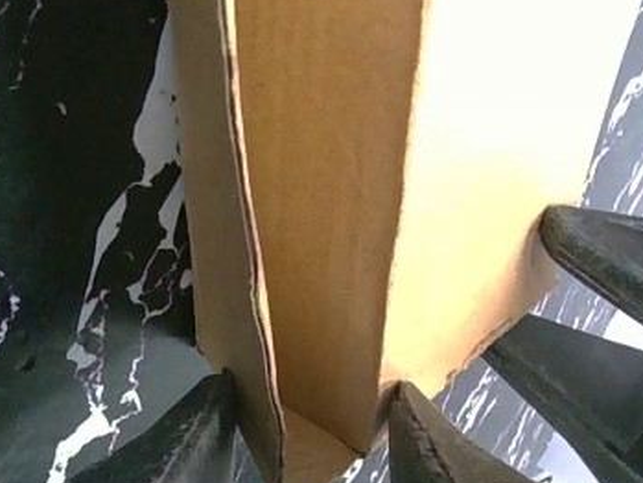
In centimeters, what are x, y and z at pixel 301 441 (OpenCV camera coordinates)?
(-0.4, 3.8, 13.6)

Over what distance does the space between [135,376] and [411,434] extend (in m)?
0.073

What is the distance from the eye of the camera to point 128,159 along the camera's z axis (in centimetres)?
13.3

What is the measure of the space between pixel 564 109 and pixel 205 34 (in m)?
0.076

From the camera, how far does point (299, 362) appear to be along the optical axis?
0.137m

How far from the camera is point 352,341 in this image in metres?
0.127

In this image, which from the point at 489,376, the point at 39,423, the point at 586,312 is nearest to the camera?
the point at 39,423

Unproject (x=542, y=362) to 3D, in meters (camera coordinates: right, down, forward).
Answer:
(0.058, 0.032, 0.187)

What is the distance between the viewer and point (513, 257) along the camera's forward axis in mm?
162

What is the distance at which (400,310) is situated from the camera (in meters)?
0.124

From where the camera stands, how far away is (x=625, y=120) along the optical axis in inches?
14.86

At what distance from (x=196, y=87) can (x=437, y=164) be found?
0.139 ft

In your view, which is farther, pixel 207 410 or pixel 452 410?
pixel 452 410

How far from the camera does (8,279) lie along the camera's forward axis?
122mm

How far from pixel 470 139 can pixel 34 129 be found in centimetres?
7.0

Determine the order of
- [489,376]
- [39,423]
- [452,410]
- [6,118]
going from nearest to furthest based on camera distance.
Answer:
1. [6,118]
2. [39,423]
3. [452,410]
4. [489,376]

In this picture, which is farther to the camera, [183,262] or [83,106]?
[183,262]

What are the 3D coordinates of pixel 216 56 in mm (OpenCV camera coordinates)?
(-16, -28, 114)

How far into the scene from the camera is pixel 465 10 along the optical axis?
10.2 centimetres

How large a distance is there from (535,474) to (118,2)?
1.940ft

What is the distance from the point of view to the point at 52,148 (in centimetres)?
12.0

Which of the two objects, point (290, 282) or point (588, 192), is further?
point (588, 192)
